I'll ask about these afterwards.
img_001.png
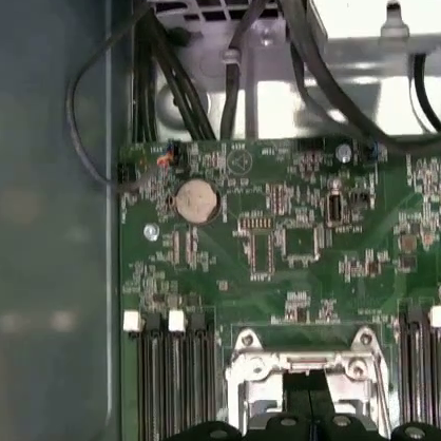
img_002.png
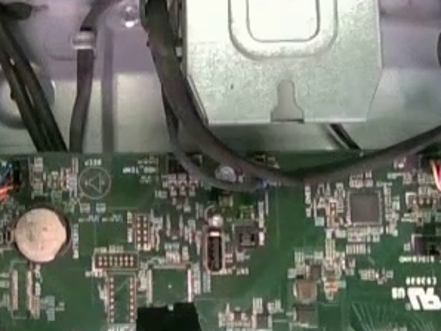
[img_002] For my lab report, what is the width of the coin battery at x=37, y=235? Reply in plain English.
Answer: Probably around 20 millimeters.
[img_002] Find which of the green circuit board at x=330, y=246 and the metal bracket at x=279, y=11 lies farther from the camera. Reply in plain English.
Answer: It's the green circuit board.
